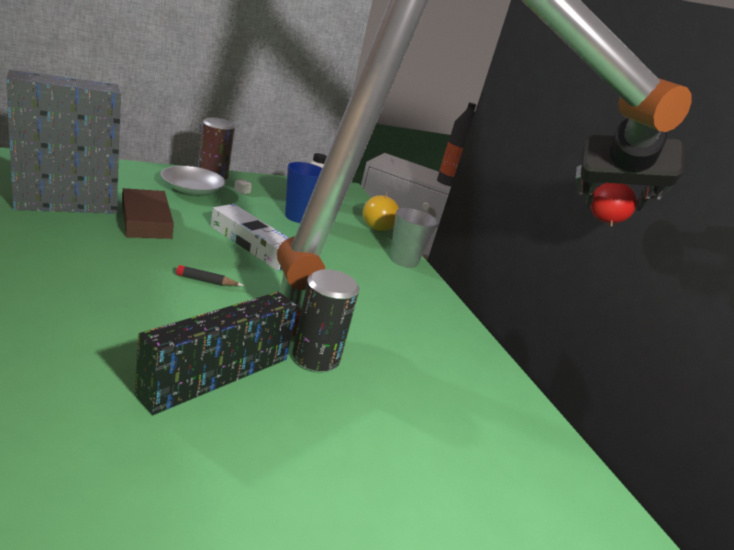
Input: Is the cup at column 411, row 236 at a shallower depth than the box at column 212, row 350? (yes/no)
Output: no
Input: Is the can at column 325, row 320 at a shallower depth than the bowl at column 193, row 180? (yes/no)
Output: yes
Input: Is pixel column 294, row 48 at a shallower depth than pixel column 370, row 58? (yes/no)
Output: no
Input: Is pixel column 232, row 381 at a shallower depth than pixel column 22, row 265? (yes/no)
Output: yes
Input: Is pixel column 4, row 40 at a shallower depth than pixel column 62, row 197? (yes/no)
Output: no
